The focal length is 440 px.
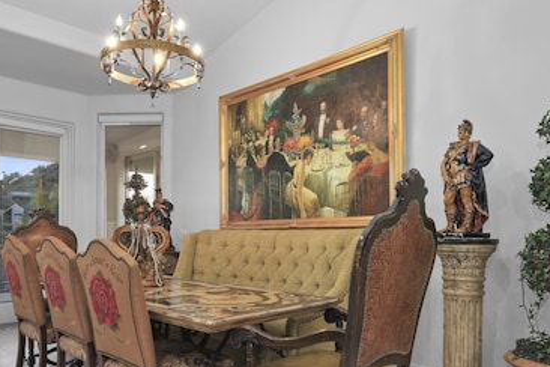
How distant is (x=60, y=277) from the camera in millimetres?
2292

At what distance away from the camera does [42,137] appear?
571cm

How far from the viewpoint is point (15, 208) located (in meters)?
5.34

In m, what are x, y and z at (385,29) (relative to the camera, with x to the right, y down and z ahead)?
(0.86, -1.20, 3.77)

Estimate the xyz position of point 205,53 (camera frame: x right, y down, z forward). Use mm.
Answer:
(-862, -1534, 5451)

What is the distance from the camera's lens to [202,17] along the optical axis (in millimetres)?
4800

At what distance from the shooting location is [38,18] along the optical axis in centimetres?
443

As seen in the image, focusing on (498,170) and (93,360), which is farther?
(498,170)

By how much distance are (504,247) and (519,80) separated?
1.07 metres

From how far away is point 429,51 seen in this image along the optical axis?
3498 mm

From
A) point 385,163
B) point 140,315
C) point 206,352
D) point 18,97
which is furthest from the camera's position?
point 18,97

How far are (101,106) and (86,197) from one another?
1.27 metres

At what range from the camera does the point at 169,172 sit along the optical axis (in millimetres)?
5790

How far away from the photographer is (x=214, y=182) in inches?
203

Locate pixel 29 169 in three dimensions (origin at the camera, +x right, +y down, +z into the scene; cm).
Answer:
(-320, -18, 552)

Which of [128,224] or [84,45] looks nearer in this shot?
[128,224]

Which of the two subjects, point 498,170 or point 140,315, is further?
point 498,170

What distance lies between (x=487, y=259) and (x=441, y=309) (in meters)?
0.65

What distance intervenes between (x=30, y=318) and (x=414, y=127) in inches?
123

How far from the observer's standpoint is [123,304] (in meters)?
1.81

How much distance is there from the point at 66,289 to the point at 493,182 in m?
2.77

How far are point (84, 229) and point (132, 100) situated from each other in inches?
74.4

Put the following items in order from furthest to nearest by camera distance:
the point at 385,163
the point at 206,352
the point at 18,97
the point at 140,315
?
the point at 18,97 → the point at 385,163 → the point at 206,352 → the point at 140,315
